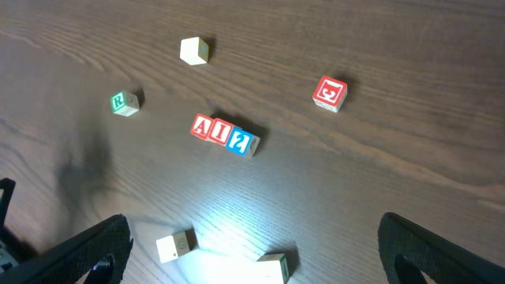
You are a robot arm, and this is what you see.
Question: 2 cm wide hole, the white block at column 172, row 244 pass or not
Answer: no

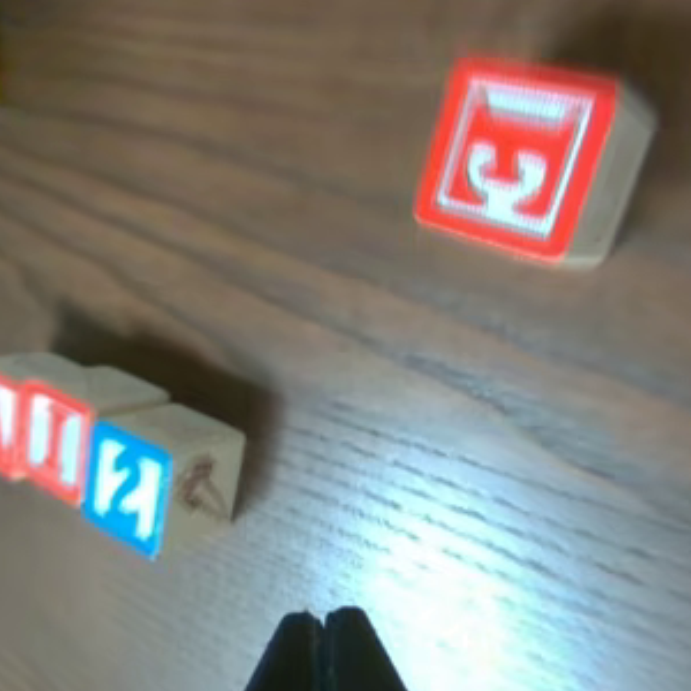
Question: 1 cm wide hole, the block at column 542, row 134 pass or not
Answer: no

